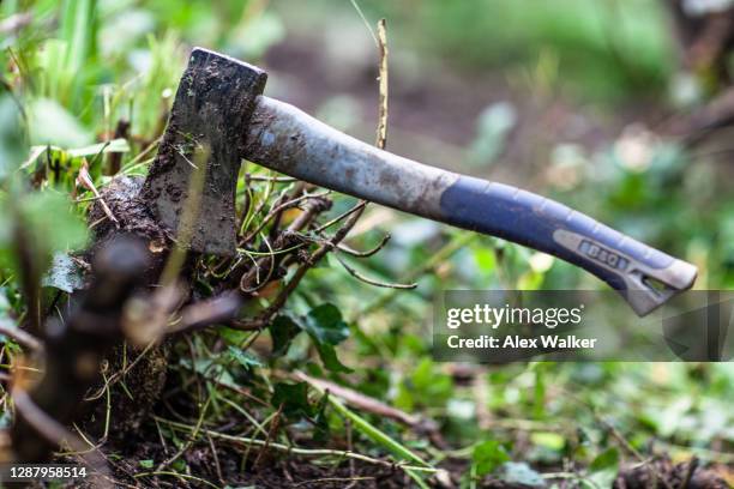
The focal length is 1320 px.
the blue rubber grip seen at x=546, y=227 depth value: 85 cm
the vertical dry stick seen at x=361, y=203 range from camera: 91 cm
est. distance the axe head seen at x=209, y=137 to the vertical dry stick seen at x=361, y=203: 12 cm
